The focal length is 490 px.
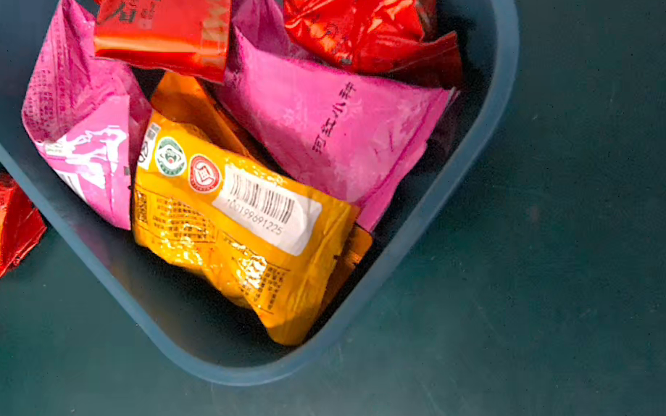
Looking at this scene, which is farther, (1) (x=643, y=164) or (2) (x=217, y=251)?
(1) (x=643, y=164)

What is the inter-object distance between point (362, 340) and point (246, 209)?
3.26 inches

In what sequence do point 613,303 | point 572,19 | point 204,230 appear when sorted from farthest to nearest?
1. point 572,19
2. point 613,303
3. point 204,230

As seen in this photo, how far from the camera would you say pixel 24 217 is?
272 mm

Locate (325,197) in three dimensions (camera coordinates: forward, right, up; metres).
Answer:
(0.180, -0.004, 0.003)

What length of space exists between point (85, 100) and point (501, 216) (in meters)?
0.189

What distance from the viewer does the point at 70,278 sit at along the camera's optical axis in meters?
0.264

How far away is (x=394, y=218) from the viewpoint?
0.210m

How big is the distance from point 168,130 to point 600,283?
0.176 meters

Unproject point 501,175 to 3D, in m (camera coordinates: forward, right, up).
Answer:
(0.225, 0.067, 0.012)

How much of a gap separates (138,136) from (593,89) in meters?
0.185

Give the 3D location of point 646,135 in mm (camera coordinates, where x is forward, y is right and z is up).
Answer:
(216, 115, 24)

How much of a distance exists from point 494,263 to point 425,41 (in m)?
0.089

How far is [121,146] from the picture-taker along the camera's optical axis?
0.194 metres

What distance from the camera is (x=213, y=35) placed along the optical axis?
0.209 meters

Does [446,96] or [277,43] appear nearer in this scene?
[446,96]

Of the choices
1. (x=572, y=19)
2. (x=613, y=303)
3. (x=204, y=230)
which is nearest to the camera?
(x=204, y=230)

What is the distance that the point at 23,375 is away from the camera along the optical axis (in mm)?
259

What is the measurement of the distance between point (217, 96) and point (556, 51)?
0.471 ft

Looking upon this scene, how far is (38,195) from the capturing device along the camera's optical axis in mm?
193

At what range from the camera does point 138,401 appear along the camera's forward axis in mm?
241

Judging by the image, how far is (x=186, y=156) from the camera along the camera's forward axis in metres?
0.187

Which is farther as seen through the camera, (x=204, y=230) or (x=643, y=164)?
(x=643, y=164)
